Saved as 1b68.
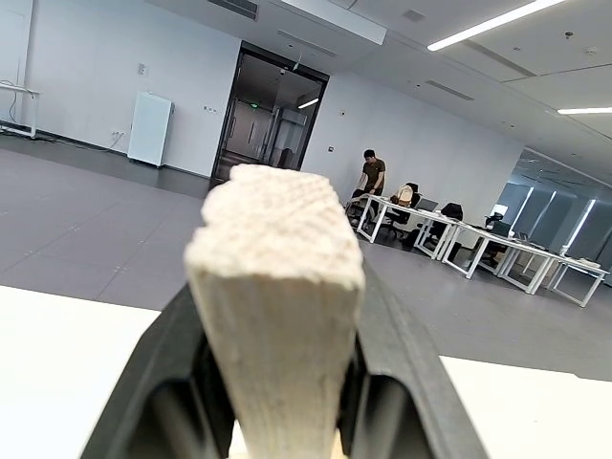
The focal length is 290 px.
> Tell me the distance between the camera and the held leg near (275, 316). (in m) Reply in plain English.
Along the camera's viewing axis, the held leg near (275, 316) is 0.054 meters out.
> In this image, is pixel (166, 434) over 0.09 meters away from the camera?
Nope
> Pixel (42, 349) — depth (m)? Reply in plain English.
Pixel (42, 349) appears at a camera distance of 0.339 meters.
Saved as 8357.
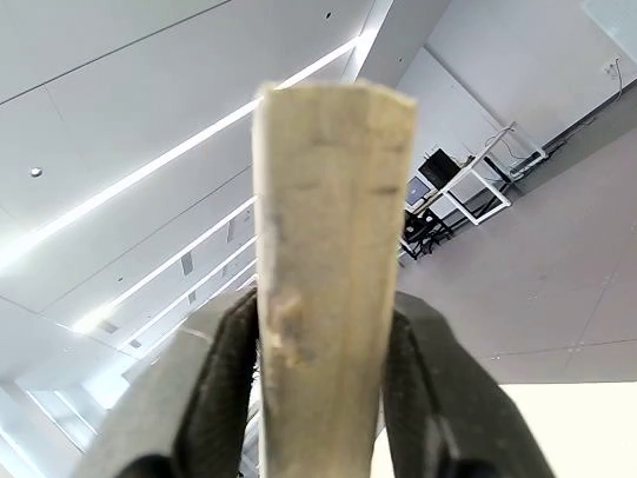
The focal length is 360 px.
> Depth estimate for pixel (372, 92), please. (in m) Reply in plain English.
The depth of pixel (372, 92) is 0.063 meters.
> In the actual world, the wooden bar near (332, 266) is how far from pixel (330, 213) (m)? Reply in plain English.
Between the wooden bar near (332, 266) and pixel (330, 213), the distance is 0.010 meters.
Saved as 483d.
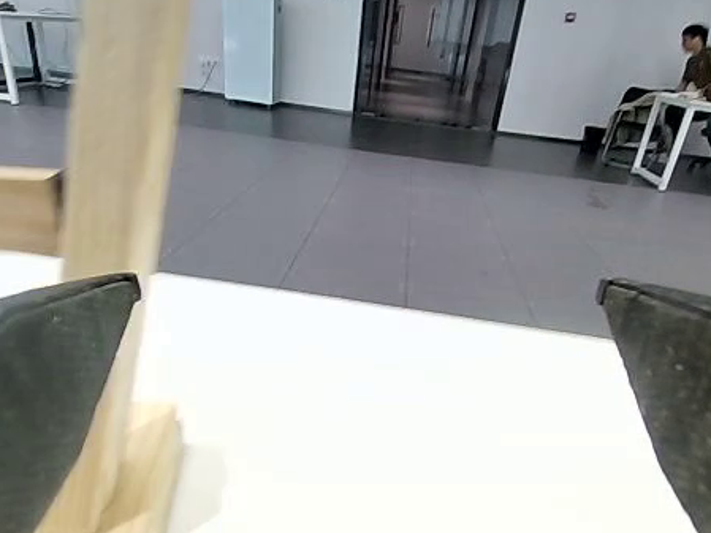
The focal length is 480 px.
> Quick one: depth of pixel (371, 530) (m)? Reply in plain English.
The scene depth at pixel (371, 530) is 0.201 meters.
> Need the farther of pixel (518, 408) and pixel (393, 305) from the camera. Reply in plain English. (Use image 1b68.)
Of pixel (518, 408) and pixel (393, 305), the more distant from the viewpoint is pixel (518, 408).
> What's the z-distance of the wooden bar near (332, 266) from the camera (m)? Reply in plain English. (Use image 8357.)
From where the picture was taken, the wooden bar near (332, 266) is about 0.067 meters away.
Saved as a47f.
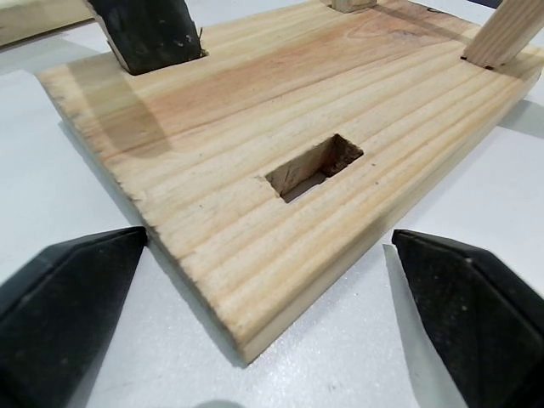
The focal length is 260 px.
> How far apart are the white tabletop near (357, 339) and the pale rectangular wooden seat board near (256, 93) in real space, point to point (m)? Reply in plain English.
The white tabletop near (357, 339) and the pale rectangular wooden seat board near (256, 93) sit about 0.106 meters from each other.
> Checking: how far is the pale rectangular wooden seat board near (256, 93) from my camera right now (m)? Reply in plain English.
Looking through the camera, the pale rectangular wooden seat board near (256, 93) is about 0.114 meters away.
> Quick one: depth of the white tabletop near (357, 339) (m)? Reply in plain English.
The white tabletop near (357, 339) appears at a camera distance of 0.084 meters.
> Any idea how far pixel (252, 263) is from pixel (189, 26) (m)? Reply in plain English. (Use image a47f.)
distance from pixel (252, 263) to pixel (189, 26) is roughly 0.114 meters
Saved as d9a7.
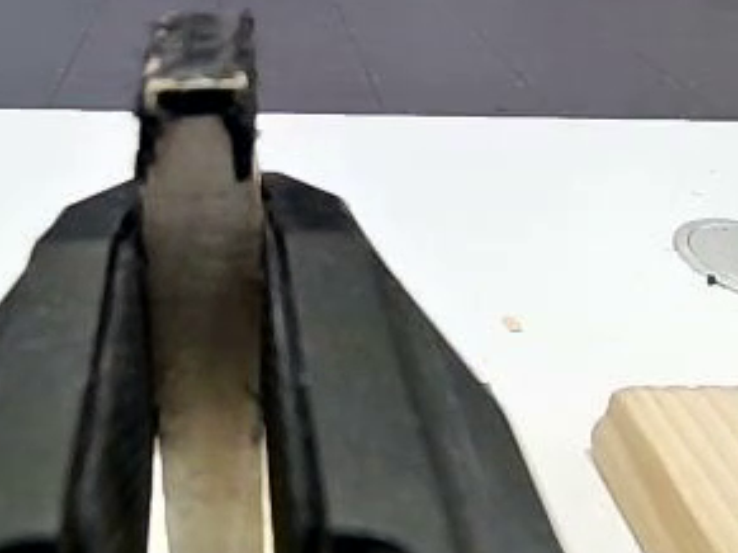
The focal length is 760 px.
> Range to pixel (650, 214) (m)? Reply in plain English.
In this image, the depth of pixel (650, 214) is roughly 0.378 meters.
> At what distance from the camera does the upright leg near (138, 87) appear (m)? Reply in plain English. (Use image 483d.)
Measured from the camera, the upright leg near (138, 87) is 0.138 meters away.
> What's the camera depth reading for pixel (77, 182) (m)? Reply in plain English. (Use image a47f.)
The range from the camera to pixel (77, 182) is 0.109 meters.
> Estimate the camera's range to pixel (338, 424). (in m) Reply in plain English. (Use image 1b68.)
Along the camera's viewing axis, pixel (338, 424) is 0.069 meters out.
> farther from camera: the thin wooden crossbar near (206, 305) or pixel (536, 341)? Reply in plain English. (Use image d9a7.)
Seen from the camera, of the thin wooden crossbar near (206, 305) and pixel (536, 341) the further one is pixel (536, 341).
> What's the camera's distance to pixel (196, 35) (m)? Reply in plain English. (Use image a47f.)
Relative to the camera, pixel (196, 35) sits at a depth of 0.121 meters.
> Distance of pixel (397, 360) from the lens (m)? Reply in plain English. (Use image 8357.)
Relative to the camera, pixel (397, 360) sits at a depth of 0.074 meters.
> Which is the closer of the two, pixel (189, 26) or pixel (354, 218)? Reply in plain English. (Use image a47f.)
Between pixel (189, 26) and pixel (354, 218), the one more in the foreground is pixel (354, 218).
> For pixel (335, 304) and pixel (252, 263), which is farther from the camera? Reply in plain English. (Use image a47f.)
When pixel (335, 304) and pixel (252, 263) are compared by camera distance, the farther is pixel (335, 304).
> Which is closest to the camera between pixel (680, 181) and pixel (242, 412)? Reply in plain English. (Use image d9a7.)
Of pixel (680, 181) and pixel (242, 412), the one in front from the camera's view is pixel (242, 412).
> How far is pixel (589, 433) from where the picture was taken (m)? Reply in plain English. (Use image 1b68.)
Pixel (589, 433) is at a depth of 0.510 meters.
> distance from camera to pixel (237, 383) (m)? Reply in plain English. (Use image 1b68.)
The range from the camera to pixel (237, 383) is 0.064 meters.
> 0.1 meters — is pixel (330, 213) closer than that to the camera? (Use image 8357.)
Yep
